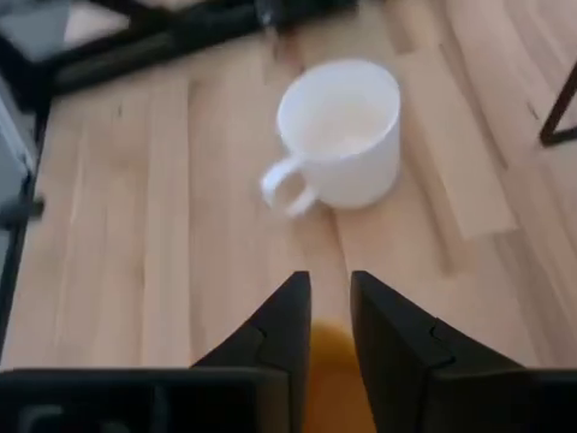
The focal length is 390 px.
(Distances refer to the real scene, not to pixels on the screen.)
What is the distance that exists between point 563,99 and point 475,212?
9.9cm

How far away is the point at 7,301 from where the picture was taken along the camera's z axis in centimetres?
39.5

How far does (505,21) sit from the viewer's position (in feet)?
1.236

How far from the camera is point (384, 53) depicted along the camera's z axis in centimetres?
40.0

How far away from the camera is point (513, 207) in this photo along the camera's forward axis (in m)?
0.300

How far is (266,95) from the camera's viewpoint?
0.419 metres

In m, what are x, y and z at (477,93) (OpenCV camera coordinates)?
(0.174, -0.113, 0.352)

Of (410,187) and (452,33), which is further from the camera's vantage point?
(452,33)

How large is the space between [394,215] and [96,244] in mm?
292

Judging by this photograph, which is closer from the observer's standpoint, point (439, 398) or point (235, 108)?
point (439, 398)

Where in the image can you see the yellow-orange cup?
(332, 366)

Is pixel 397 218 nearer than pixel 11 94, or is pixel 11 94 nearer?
pixel 397 218

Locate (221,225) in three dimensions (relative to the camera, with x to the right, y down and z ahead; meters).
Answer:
(-0.062, 0.008, 0.364)

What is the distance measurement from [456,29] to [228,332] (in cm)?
36.6

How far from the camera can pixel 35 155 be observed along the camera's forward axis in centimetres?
47.4

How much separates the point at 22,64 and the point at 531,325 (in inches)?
23.26

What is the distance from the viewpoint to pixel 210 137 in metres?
0.415

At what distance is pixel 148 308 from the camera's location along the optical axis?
348mm
